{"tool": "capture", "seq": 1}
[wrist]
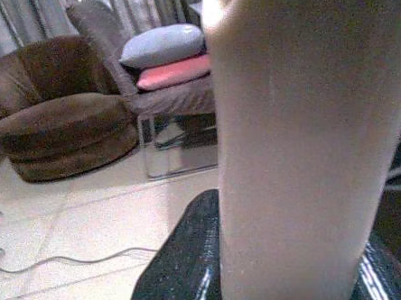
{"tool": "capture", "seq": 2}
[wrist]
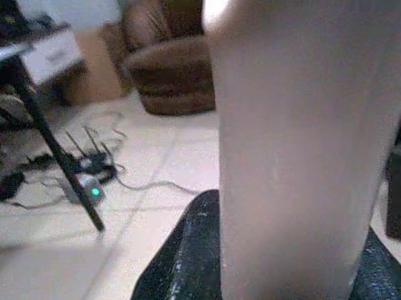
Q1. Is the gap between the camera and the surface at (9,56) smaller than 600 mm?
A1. No.

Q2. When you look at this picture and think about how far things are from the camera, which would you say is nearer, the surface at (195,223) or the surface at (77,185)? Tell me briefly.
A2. The surface at (195,223), by the look of it.

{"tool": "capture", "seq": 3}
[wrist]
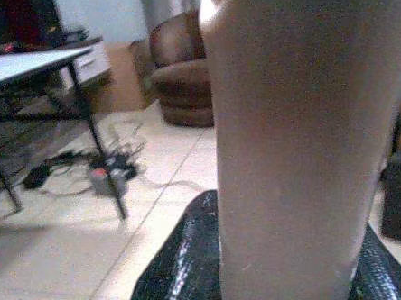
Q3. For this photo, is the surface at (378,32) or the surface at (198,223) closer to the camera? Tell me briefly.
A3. The surface at (378,32), by the look of it.

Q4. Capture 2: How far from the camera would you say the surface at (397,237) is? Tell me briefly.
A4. Maybe 943 mm.

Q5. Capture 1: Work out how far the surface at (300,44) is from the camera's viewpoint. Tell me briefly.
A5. Maybe 51 mm.

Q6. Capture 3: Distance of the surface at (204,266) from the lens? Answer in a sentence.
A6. I'd estimate 60 mm.

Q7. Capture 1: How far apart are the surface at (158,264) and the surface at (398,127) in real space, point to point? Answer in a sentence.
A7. My estimate is 51 mm.

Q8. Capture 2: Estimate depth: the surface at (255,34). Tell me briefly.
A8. Close to 49 mm.

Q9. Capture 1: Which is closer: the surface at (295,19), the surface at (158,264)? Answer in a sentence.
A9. It's the surface at (295,19).

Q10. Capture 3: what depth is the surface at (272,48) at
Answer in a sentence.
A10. The camera is 48 mm from the surface at (272,48).

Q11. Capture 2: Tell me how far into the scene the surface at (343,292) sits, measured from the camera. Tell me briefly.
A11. 53 mm from the camera.

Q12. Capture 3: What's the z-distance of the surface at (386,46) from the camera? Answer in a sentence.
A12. The depth is 45 mm.

